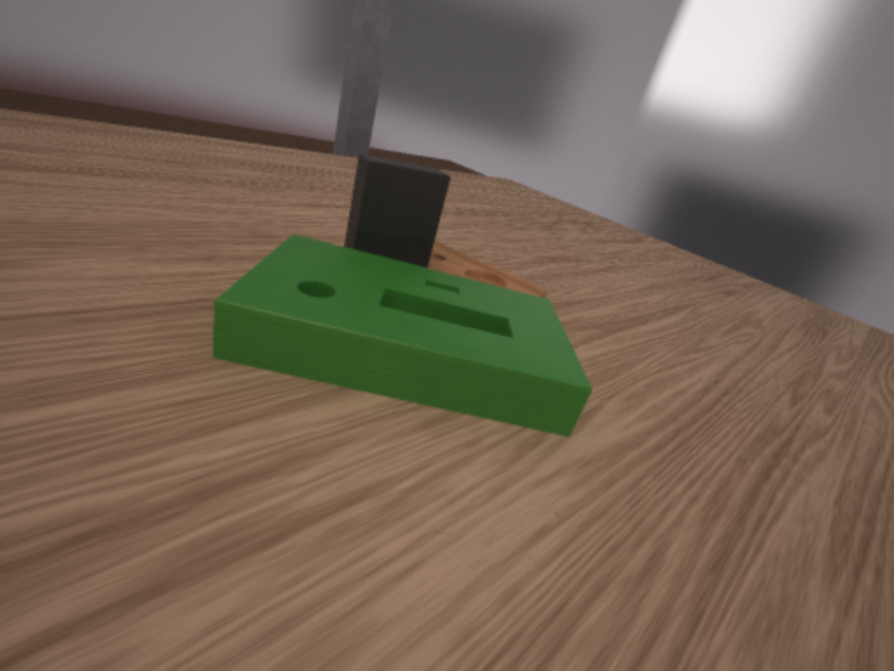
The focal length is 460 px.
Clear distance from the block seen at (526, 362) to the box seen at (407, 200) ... 0.9 cm
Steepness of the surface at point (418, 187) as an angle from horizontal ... 90°
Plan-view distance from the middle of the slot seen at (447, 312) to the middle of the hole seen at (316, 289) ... 6.0 cm
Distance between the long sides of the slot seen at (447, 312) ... 2.1 cm
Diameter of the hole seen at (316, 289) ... 1.7 cm
